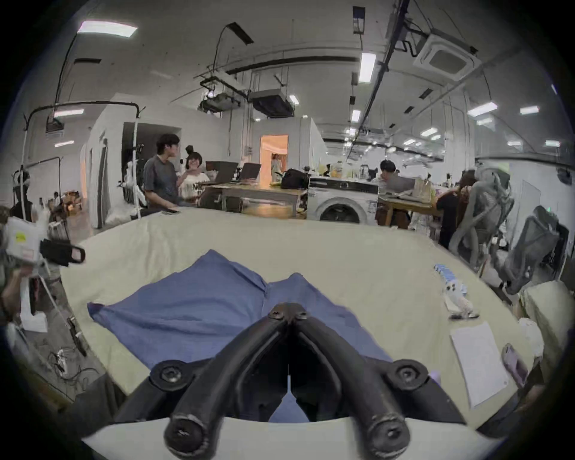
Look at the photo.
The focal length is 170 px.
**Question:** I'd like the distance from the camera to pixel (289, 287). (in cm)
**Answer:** about 37.2cm

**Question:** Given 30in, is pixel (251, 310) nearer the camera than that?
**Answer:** yes

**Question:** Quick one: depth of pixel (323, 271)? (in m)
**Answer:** about 0.447m

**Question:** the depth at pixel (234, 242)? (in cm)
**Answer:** about 63.2cm

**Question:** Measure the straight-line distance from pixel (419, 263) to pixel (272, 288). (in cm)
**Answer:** about 46.4cm

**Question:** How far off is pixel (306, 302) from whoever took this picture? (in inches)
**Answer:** about 12.9in

